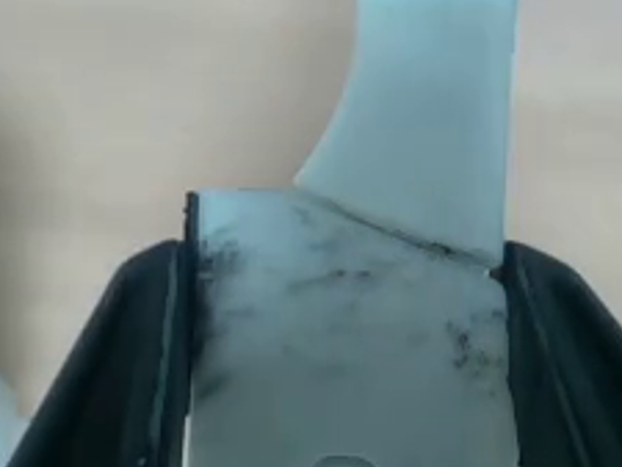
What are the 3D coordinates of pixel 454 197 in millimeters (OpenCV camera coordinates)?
(19, -5, 124)

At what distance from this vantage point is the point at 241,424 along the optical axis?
0.12 meters

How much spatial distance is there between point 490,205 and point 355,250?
0.064 ft

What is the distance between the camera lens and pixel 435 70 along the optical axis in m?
0.12

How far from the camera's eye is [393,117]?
0.408 ft

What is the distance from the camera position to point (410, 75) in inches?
4.91

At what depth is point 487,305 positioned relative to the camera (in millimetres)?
122

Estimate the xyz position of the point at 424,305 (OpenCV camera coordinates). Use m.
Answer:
(0.015, 0.010, 0.122)

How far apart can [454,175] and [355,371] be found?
0.098 ft

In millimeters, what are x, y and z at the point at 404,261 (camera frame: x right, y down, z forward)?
(13, 4, 123)

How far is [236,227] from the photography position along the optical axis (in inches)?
4.84

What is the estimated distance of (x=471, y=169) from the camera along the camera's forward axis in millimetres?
125

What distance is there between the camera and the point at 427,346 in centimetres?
12.0

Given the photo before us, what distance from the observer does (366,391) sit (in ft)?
0.39
